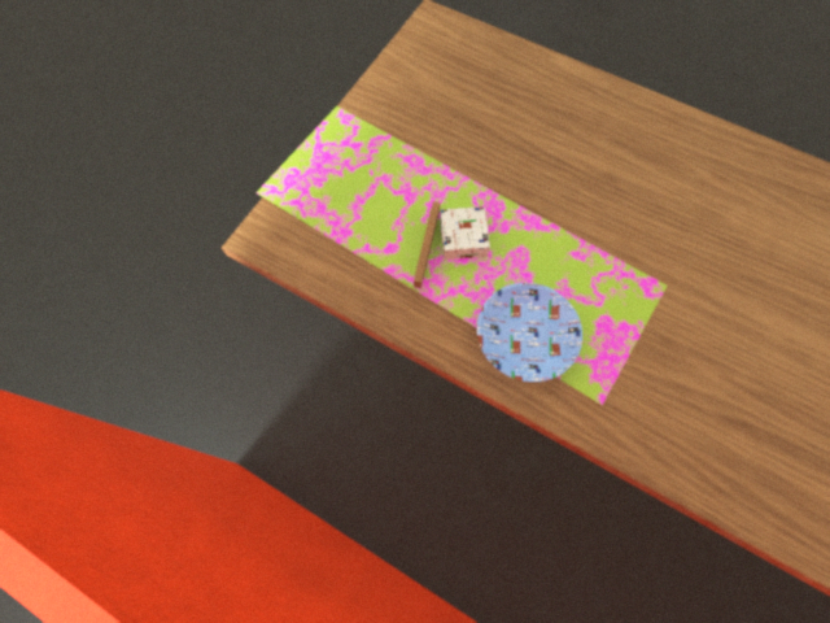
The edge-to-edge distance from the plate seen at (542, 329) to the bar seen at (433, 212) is 9.5 cm.
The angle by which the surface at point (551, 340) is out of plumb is 90°.
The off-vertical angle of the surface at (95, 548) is 0°.
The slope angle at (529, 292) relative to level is 32°.
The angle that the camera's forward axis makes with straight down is 22°.
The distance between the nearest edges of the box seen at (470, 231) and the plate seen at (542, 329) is 6.1 cm.
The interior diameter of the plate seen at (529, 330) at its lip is 14.0 cm.
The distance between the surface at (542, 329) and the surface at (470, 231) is 18.0 cm.
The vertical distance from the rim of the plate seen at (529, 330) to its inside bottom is 1.4 cm.
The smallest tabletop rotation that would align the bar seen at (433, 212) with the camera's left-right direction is 78°.
